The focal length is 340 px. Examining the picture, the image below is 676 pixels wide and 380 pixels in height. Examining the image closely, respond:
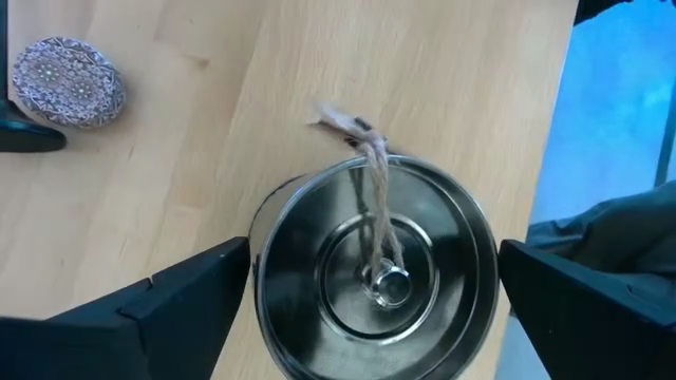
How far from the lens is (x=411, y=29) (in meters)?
0.20

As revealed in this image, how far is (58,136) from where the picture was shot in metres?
0.24

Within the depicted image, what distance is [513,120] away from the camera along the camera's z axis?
22.5cm

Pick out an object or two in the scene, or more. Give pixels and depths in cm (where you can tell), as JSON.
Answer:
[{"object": "shiny silver round holder", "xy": [376, 276], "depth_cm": 10.2}, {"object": "round wall", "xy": [260, 285]}]

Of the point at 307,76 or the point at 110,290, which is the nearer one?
the point at 307,76

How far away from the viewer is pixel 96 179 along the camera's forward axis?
0.924ft

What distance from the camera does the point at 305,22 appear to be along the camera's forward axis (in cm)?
18.6

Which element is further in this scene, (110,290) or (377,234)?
(110,290)

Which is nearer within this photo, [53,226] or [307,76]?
[307,76]

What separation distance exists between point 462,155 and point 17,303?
35.1 centimetres

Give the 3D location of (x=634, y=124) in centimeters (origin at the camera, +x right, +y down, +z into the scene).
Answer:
(120.7, -28.7, 139.2)

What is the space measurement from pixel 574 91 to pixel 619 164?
0.36 m

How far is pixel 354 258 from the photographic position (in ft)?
0.34

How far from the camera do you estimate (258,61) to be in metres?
0.18

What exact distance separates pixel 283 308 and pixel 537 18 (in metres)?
0.25

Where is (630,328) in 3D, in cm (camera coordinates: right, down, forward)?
(5.4, 2.5, 6.3)

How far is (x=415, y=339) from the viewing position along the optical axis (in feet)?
0.36

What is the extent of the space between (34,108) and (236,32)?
0.17 m
